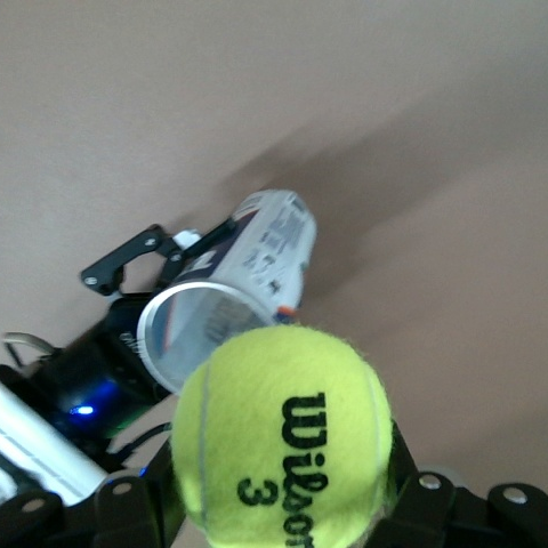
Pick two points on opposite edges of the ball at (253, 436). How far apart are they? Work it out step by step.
Physical size ≈ 6.3 cm
Edges: (171, 436), (392, 436)
Apparent size = 392 − 171 = 221 px
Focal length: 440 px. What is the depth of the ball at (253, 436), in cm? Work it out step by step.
Depth = focal length × physical size ÷ apparent size = 440 × 6.3 ÷ 221 = 12.5 cm
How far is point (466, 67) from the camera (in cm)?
34.8
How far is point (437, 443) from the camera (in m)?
0.534
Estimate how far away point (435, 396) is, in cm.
50.2
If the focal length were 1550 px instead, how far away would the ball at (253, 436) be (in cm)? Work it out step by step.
Depth = focal length × physical size ÷ apparent size = 1550 × 6.3 ÷ 221 = 44.2 cm
